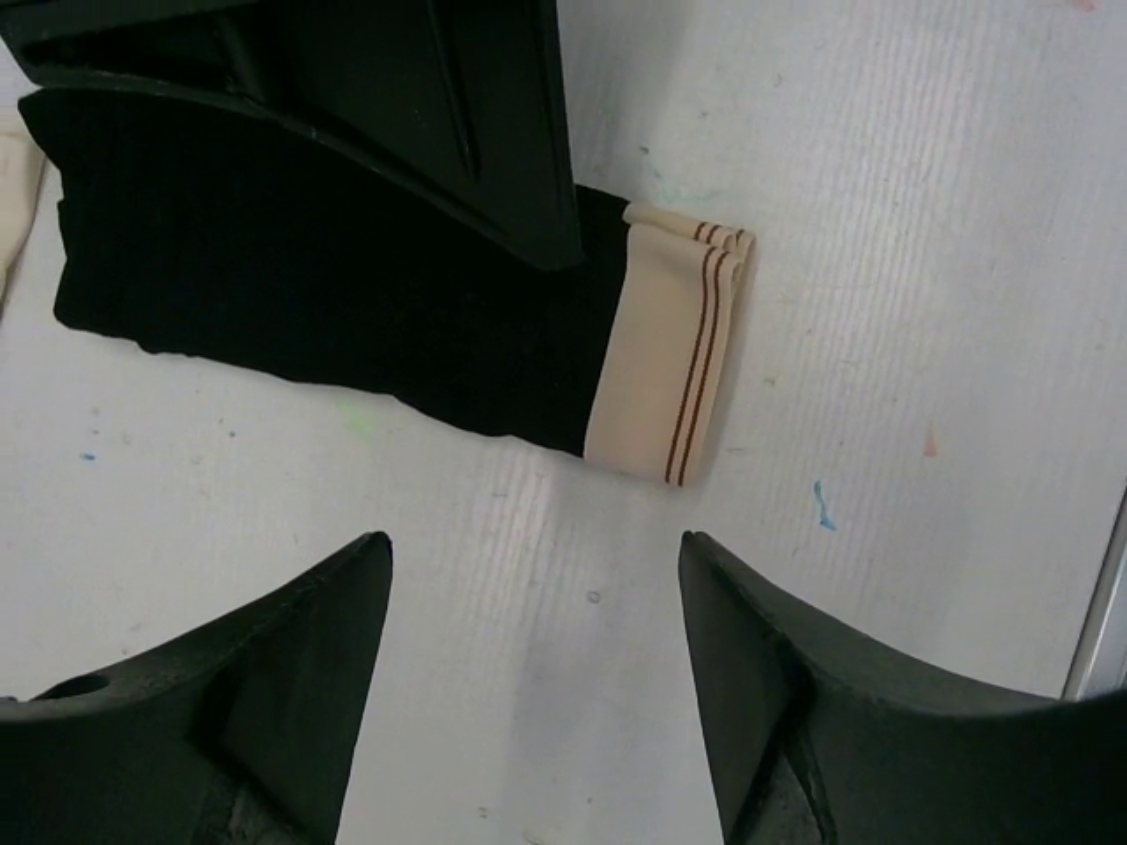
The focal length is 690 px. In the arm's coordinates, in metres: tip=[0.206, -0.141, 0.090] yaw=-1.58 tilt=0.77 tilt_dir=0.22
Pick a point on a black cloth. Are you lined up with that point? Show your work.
Black cloth: at (224, 238)
Spot straight below the gripper: (600, 478)
Gap right in the image ≈ -0.129 m
Gap up in the image ≈ 0.079 m
Image right, in the arm's axes = (cos(yaw), sin(yaw)) = (cos(-1.58), sin(-1.58)) = (-0.009, -1.000)
Image up, in the arm's axes = (-sin(yaw), cos(yaw)) = (1.000, -0.009)
Move = gap right × image right + gap up × image up = -0.129 × (-0.009, -1.000) + 0.079 × (1.000, -0.009) = (0.080, 0.128) m
Target = tip + move = (0.206, -0.141) + (0.080, 0.128) = (0.286, -0.013) m
Length of the move = √(0.080² + 0.128²) = 0.151 m
Lined up (within 0.02 m)? 0.151 ≥ 0.02, so no
